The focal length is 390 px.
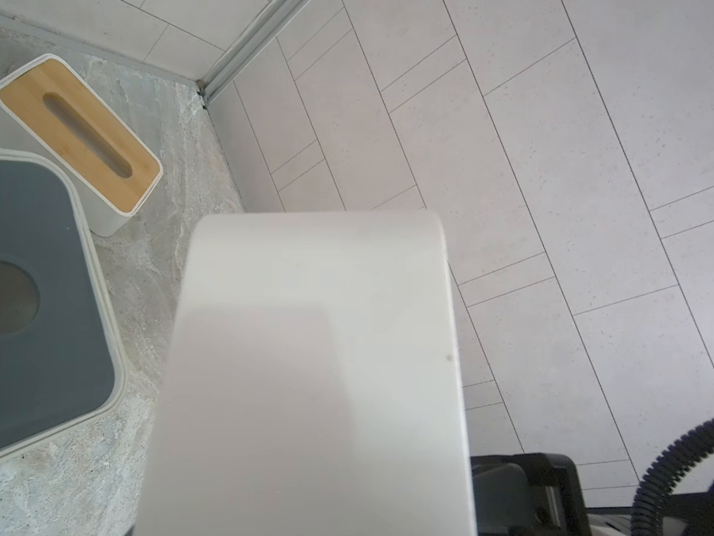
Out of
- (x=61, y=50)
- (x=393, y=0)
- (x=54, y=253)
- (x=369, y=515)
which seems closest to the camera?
(x=369, y=515)

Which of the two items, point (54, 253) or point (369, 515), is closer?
point (369, 515)

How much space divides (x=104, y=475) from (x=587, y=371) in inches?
26.27

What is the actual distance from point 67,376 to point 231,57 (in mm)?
753

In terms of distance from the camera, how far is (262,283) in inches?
2.81

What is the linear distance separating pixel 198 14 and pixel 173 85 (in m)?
0.120

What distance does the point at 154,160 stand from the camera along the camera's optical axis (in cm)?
50.8

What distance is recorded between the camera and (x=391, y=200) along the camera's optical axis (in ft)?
2.341

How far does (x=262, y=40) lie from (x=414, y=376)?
2.682 feet

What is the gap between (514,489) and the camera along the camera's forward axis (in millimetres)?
165

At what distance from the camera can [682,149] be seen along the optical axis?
57.8 centimetres

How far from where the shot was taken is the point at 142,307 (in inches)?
18.53

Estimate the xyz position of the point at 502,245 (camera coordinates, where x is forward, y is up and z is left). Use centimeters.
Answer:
(66.1, 2.9, -21.5)

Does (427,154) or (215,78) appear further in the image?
(215,78)

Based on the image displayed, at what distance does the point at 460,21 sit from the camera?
0.641 metres

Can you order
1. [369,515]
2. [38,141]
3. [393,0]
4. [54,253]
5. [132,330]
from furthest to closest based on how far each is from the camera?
1. [393,0]
2. [132,330]
3. [38,141]
4. [54,253]
5. [369,515]

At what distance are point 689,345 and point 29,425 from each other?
72.9 centimetres

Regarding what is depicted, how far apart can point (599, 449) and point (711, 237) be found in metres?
0.307

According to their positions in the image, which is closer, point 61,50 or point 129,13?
point 61,50

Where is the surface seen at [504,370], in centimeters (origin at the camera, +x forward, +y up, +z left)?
(68.3, -16.2, -23.3)

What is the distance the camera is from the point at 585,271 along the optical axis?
62.7 centimetres

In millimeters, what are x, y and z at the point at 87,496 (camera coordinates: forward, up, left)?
(340, -219, 275)

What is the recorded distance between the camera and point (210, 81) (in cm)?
78.4
